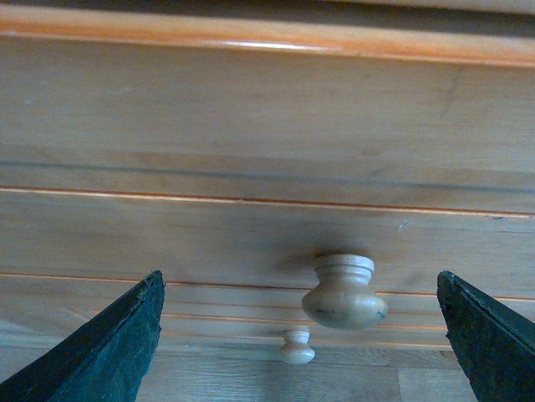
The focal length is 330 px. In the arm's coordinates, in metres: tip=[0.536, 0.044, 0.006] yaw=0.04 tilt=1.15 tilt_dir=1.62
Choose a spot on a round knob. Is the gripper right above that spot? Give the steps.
Round knob: at (343, 291)
Spot straight below the gripper: (294, 279)
Offset right in the picture ≈ 0.014 m
Offset up in the picture ≈ -0.007 m
Picture right, in the arm's axes = (cos(yaw), sin(yaw)) = (cos(0.04), sin(0.04)) = (0.999, 0.040)
Picture up, in the arm's axes = (-sin(yaw), cos(yaw)) = (-0.040, 0.999)
Move = offset right × picture right + offset up × picture up = 0.014 × (0.999, 0.040) + (-0.007) × (-0.040, 0.999) = (0.014, -0.006) m
Target = tip + move = (0.536, 0.044) + (0.014, -0.006) = (0.550, 0.038) m
Distance to move = √(0.014² + (-0.006)²) = 0.015 m
Lined up (within 0.02 m)? 0.015 < 0.02, so yes
